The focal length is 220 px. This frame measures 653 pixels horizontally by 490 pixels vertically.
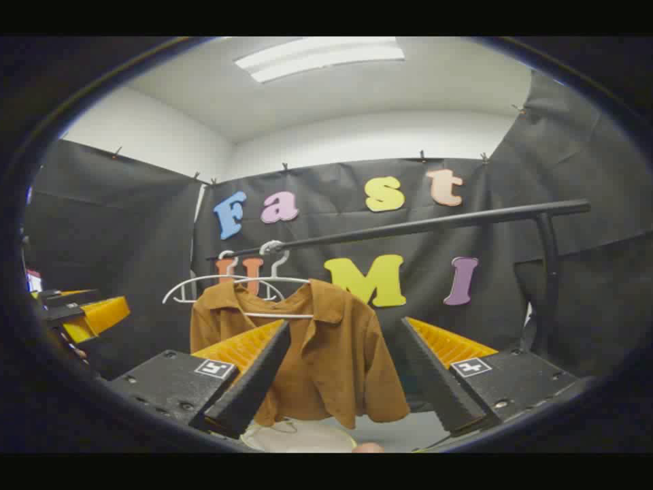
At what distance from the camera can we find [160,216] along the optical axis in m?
1.105

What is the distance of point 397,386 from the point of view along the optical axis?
1.196 ft

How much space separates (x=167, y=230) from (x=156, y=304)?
1.652 ft

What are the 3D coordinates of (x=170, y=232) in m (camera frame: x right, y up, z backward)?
(-0.952, 0.115, -1.124)

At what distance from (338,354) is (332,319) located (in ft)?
0.271

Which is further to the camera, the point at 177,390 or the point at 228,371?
the point at 228,371

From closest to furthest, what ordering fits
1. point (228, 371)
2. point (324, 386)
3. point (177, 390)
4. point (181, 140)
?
point (177, 390)
point (228, 371)
point (324, 386)
point (181, 140)

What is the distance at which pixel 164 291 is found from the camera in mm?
998

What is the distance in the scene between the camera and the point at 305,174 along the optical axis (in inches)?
52.97

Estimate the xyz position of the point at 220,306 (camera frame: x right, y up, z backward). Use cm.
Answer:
(-20.7, -12.9, -38.1)

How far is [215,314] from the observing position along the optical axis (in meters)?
0.387

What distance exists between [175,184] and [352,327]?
1.495 m

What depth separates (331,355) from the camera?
386mm

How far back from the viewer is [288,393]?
36.6 centimetres

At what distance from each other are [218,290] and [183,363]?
378 millimetres

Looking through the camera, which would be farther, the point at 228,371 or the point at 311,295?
the point at 311,295

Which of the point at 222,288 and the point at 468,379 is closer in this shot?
the point at 468,379

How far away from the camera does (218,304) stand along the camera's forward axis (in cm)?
38.4

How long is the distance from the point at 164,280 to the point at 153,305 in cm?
17.8

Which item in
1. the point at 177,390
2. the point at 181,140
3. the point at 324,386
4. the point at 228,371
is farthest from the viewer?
the point at 181,140

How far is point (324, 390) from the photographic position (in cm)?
35.9

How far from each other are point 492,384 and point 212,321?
1.483ft

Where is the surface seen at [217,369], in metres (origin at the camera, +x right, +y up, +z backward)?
(-0.047, -0.058, -0.072)
